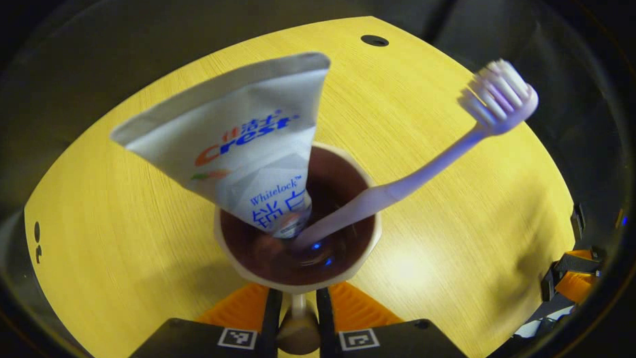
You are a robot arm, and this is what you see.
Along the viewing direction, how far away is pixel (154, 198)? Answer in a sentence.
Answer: The camera depth at pixel (154, 198) is 19.9 centimeters.
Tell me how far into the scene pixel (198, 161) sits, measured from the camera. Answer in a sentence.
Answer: Pixel (198, 161) appears at a camera distance of 5.1 centimeters.
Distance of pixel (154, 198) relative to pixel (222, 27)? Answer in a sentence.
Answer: The 3D distance between pixel (222, 27) and pixel (154, 198) comes to 30.7 centimeters.
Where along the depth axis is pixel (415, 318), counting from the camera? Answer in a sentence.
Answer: The z-distance from the camera to pixel (415, 318) is 16.7 centimeters.
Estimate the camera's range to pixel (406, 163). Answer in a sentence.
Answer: In camera coordinates, pixel (406, 163) has a depth of 23.2 centimeters.
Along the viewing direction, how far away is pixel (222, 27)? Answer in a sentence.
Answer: Pixel (222, 27) is at a depth of 24.2 centimeters.
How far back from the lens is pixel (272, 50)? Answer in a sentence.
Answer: The z-distance from the camera to pixel (272, 50) is 30.1 centimeters.
